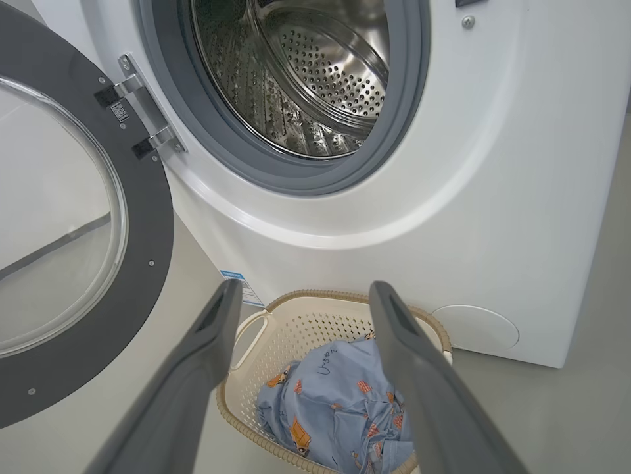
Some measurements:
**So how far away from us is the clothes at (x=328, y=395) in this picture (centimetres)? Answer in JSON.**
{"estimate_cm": 41.5}

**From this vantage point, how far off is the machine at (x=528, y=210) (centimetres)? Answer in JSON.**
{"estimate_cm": 28.9}

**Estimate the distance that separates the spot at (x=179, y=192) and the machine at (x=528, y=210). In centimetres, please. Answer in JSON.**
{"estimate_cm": 47.2}

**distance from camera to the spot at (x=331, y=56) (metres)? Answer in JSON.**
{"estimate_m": 0.592}

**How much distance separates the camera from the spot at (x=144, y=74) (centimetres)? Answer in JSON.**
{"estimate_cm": 38.5}

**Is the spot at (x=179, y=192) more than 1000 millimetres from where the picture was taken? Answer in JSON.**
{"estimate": false}

